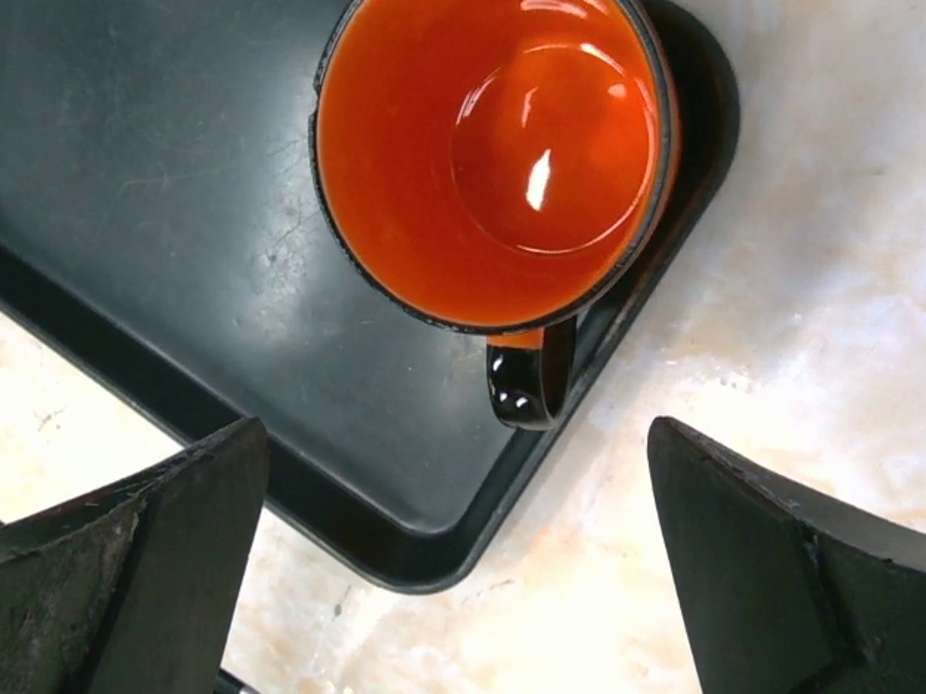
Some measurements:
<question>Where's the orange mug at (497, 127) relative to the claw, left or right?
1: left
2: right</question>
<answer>2: right</answer>
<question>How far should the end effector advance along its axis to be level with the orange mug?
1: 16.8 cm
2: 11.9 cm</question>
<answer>2: 11.9 cm</answer>
